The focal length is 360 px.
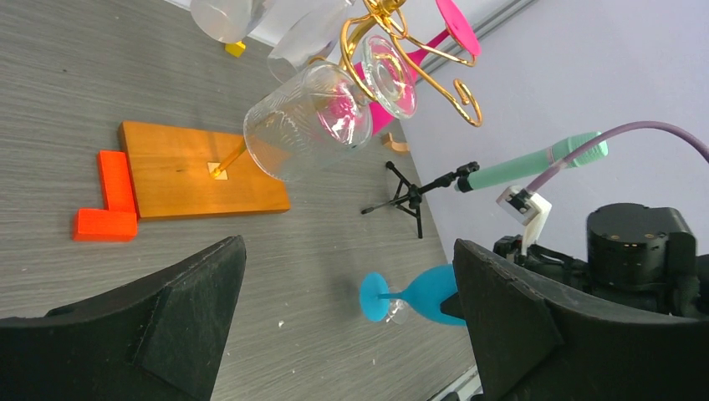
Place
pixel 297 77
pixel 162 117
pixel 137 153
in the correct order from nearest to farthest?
pixel 297 77 → pixel 137 153 → pixel 162 117

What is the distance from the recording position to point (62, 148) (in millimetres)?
374

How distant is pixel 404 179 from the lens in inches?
31.61

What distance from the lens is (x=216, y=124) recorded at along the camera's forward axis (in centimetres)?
53.4

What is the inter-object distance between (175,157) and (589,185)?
0.755 metres

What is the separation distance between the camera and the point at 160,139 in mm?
437

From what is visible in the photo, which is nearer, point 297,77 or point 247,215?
point 297,77

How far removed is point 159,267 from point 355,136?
0.290 m

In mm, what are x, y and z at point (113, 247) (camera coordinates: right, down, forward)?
(-252, 49, 374)

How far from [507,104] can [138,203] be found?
0.775 metres

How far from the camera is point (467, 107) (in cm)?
88.7

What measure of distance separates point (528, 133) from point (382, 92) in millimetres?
702

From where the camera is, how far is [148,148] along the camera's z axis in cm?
42.2

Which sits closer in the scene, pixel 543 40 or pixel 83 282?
pixel 83 282

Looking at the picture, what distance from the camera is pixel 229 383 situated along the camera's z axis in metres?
0.405

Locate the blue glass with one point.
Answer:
(418, 293)

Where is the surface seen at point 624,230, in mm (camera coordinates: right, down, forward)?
(222, 24, 295)

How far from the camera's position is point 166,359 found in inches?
3.44
